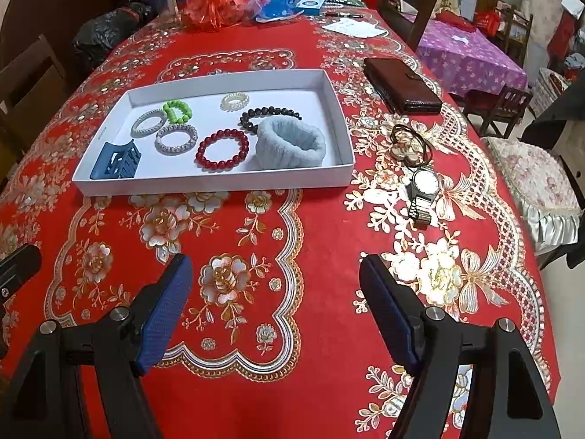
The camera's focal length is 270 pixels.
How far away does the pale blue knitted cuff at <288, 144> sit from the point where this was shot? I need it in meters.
0.260 m
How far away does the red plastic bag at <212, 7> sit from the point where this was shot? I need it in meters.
0.632 m
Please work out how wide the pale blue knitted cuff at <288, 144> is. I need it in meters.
0.070 m
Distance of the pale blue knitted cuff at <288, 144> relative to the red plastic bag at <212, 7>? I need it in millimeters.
625 mm
